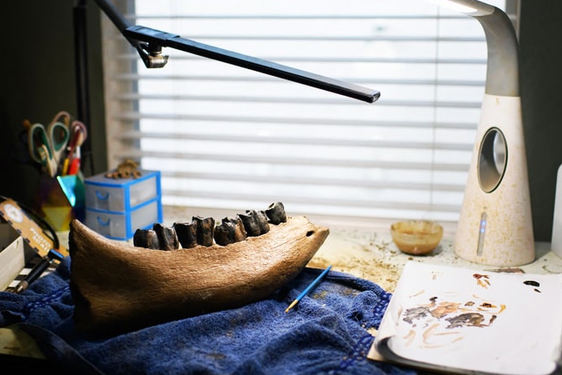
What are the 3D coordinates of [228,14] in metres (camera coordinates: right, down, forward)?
(-0.13, -0.44, 1.70)

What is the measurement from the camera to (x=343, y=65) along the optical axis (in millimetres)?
1655

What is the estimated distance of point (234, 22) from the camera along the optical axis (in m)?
1.70

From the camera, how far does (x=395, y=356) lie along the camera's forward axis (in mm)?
999

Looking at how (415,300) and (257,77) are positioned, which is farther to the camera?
(257,77)

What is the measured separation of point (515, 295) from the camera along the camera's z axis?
3.91 ft

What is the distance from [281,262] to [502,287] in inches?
16.3

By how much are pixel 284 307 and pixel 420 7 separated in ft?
2.74

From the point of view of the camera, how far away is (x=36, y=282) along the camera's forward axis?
4.18 feet

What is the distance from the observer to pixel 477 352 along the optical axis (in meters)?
1.00

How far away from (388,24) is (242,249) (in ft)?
2.45

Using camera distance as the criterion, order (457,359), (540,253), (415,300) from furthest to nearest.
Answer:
(540,253) → (415,300) → (457,359)

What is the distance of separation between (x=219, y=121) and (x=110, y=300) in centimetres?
78

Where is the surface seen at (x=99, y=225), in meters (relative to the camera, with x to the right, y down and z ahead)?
(-0.42, 0.09, 1.55)

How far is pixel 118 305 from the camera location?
1.08 m

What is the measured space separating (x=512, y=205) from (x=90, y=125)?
3.41 ft

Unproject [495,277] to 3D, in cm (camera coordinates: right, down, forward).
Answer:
(41, 17, 128)

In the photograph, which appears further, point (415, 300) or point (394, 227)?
point (394, 227)

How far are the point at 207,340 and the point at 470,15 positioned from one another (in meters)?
0.78

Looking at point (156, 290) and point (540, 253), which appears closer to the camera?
point (156, 290)

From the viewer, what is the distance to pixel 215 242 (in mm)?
1199

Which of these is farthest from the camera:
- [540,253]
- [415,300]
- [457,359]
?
[540,253]

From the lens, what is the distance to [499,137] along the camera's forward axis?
54.4 inches
